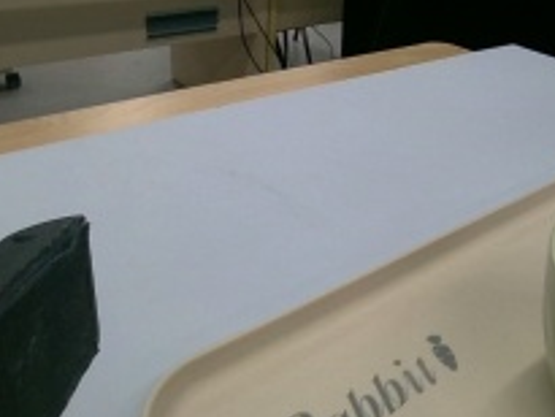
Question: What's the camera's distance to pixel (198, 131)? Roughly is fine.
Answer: 16 inches.

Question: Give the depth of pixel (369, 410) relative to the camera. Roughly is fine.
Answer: 8 inches.

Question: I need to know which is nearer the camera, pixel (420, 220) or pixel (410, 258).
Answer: Pixel (410, 258).

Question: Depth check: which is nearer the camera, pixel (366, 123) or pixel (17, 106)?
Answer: Pixel (366, 123).

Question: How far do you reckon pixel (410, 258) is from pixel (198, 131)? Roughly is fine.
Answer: 8 inches.

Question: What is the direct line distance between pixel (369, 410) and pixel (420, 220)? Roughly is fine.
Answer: 6 inches.

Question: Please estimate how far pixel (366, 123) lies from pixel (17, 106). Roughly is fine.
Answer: 65 inches.

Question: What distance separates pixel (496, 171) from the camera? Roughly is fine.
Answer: 15 inches.

